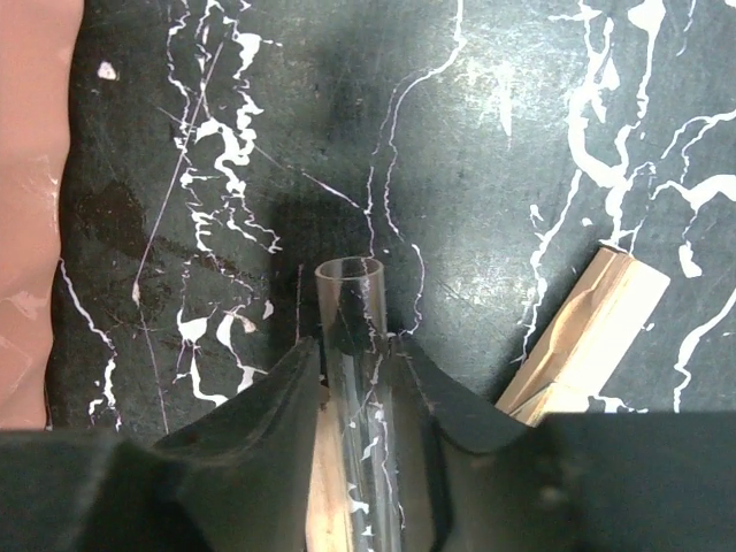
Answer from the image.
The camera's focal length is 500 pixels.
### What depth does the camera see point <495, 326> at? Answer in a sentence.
From the viewpoint of this photo, point <495, 326> is 15.0 cm away.

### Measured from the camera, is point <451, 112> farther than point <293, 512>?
Yes

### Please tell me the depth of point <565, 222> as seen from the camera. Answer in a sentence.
In camera coordinates, point <565, 222> has a depth of 13.9 cm.

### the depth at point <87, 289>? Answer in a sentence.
The distance between the lens and point <87, 289> is 14.7 cm.

